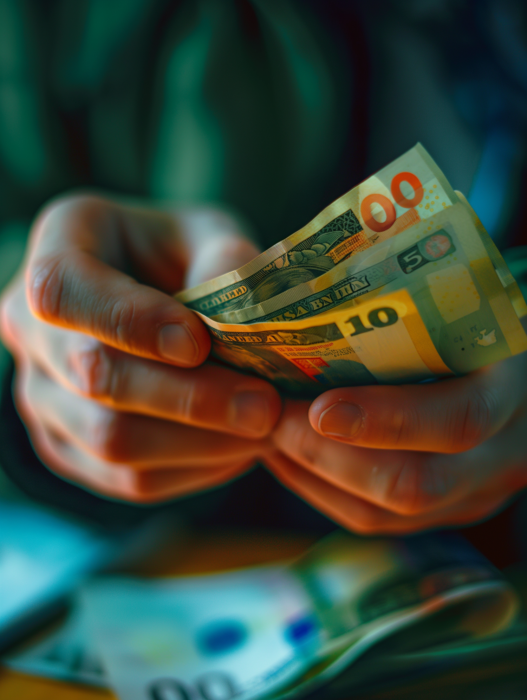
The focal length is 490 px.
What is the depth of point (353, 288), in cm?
15.2
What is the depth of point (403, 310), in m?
0.140
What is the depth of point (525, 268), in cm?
22.1
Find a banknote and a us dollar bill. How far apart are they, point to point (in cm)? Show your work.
Banknote: pixel (387, 269), depth ≈ 14.8 cm
Us dollar bill: pixel (334, 233), depth ≈ 15.6 cm
Gap in the image plane ≈ 1.9 cm
Depth gap = 15.6 - 14.8 = 0.8 cm
Total distance = sqrt(gap in the image plane^2 + depth gap^2) = sqrt(1.9^2 + 0.8^2) = 2.1 cm
